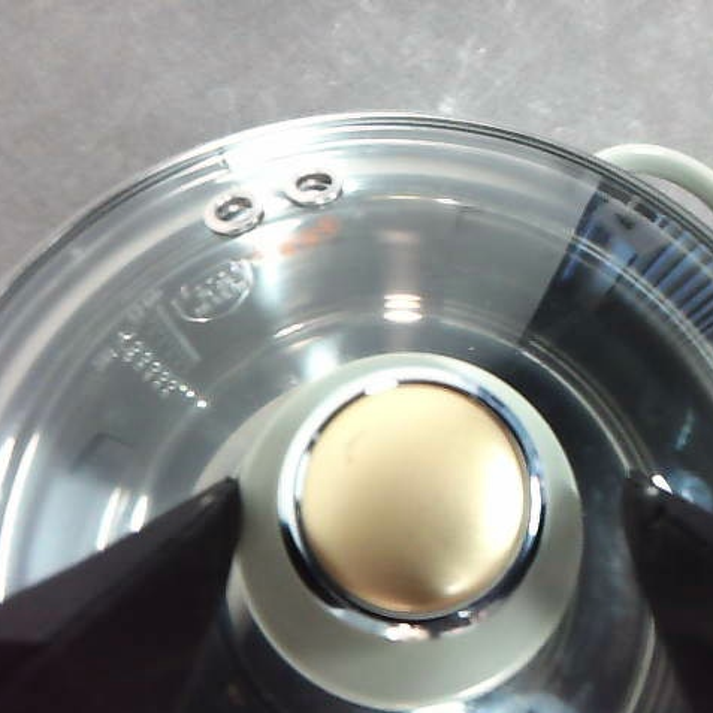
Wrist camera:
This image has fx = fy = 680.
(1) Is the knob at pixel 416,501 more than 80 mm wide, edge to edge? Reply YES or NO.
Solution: NO
